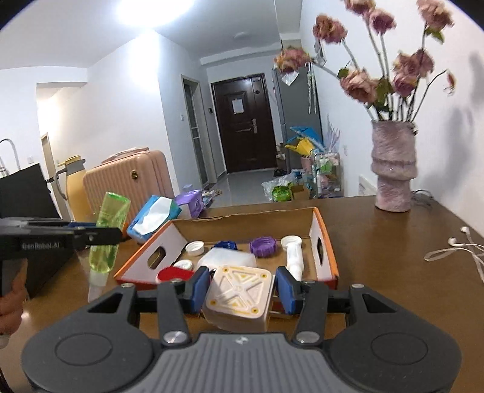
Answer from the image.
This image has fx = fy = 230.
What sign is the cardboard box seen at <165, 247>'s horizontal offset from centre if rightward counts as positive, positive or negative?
Negative.
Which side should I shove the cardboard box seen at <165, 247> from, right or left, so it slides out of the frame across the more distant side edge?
Left.
